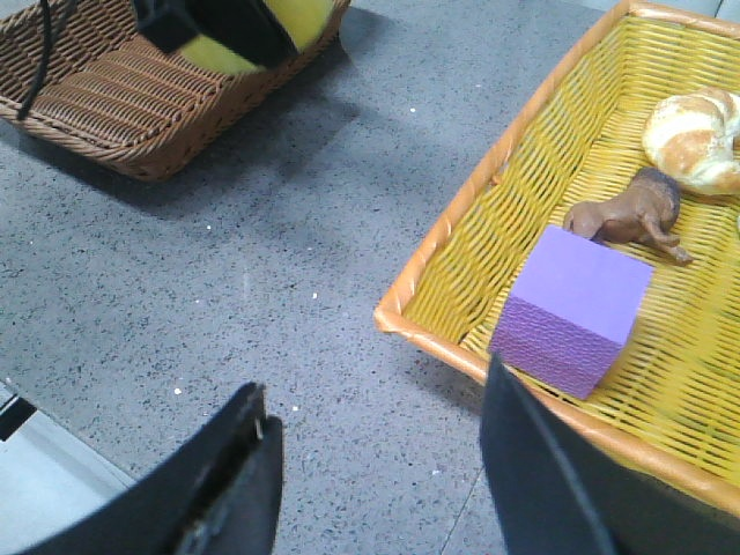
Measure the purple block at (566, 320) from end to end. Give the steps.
Physical size ≈ 8.2 cm
Edges: (539, 378), (603, 245)
Size in pixels = √((603 - 539)² + (378 - 245)²) = 148 px
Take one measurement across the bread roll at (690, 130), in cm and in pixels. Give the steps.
Physical size ≈ 7.2 cm
Edges: (690, 94), (690, 191)
Size in pixels = 191 - 94 = 97 px
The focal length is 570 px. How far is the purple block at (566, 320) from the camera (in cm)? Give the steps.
Distance = focal length · physical size / size in pixels = 570 · 8.2 / 148 = 31.6 cm
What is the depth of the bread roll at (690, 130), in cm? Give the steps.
Distance = focal length · physical size / size in pixels = 570 · 7.2 / 97 = 42.3 cm
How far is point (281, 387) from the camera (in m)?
0.347
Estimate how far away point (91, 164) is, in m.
0.483
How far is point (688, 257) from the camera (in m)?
0.384
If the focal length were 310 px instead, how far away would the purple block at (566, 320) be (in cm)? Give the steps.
Distance = focal length · physical size / size in pixels = 310 · 8.2 / 148 = 17.2 cm
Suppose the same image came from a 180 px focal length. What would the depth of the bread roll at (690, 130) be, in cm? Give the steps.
Distance = focal length · physical size / size in pixels = 180 · 7.2 / 97 = 13.4 cm
